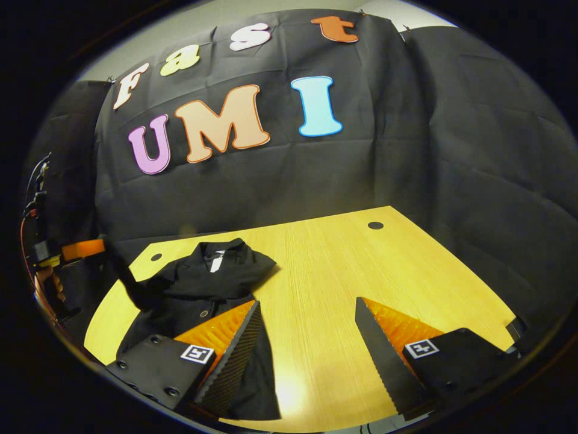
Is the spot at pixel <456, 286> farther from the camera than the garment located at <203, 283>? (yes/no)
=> no
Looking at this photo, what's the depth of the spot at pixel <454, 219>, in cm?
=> 64.5 centimeters
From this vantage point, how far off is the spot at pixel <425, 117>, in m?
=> 0.584 meters
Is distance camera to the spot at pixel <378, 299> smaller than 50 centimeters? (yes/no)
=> yes
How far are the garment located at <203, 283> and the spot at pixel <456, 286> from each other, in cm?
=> 57.3 centimeters
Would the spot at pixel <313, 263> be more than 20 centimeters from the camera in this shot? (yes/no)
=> yes
